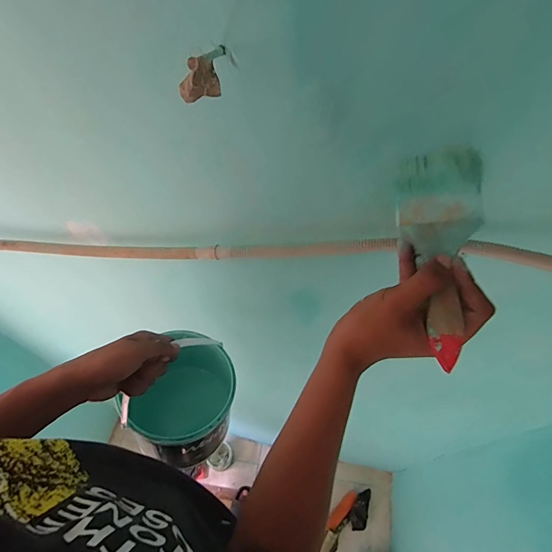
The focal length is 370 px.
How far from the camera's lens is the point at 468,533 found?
1.54m

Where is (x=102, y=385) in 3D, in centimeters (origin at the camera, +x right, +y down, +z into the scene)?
(-20.1, 12.6, 42.4)

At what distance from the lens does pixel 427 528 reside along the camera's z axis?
5.725ft

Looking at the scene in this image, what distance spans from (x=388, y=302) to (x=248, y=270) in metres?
0.75

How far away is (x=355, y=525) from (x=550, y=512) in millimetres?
907

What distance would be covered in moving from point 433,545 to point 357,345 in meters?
1.91

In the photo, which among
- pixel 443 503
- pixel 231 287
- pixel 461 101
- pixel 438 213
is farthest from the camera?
pixel 443 503

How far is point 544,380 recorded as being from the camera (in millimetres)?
1206

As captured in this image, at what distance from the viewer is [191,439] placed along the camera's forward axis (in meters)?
0.53

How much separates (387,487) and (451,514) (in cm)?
33.9

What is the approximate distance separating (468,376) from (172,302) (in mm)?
1153

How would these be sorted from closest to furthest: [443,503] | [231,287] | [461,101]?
1. [461,101]
2. [231,287]
3. [443,503]

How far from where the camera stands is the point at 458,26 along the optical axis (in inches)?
16.56

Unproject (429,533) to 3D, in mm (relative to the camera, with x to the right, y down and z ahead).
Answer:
(721, 1209, 1721)

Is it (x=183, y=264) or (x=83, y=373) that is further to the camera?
(x=183, y=264)

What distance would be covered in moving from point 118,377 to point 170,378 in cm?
41.0

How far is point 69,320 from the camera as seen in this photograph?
1.03 metres

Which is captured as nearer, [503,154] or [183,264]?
[503,154]

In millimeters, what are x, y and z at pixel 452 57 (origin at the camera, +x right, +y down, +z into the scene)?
(214, -264, 444)

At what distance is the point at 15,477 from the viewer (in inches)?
10.60

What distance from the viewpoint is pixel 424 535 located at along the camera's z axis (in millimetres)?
1745

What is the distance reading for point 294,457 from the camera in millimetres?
351

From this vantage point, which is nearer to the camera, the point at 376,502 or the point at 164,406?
the point at 164,406
